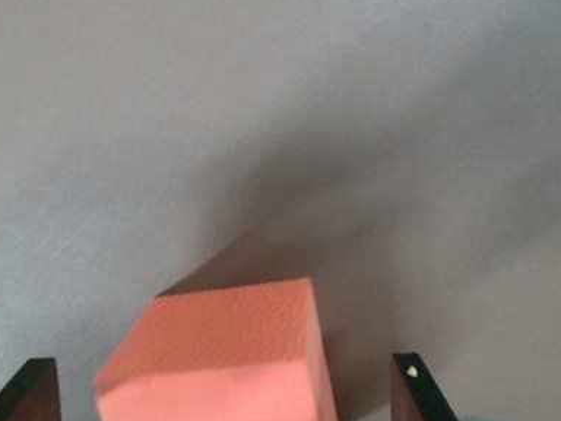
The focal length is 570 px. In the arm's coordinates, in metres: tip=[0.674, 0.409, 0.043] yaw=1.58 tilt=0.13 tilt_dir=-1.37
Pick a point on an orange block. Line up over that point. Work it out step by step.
Orange block: at (216, 404)
Spot straight below the gripper: (226, 363)
Offset right in the picture ~ 0.002 m
Offset up in the picture ~ 0.004 m
Picture right, in the arm's axes = (cos(yaw), sin(yaw)) = (cos(1.58), sin(1.58)) = (-0.009, 1.000)
Picture up, in the arm's axes = (-sin(yaw), cos(yaw)) = (-1.000, -0.009)
Move = offset right * picture right + offset up * picture up = 0.002 * (-0.009, 1.000) + 0.004 * (-1.000, -0.009) = (-0.004, 0.002) m
Goal = tip + move = (0.674, 0.409) + (-0.004, 0.002) = (0.670, 0.411) m
Length of the move = sqrt((-0.004)**2 + 0.002**2) = 0.004 m
Already lined up (within 0.02 m)? 0.004 < 0.02, so yes
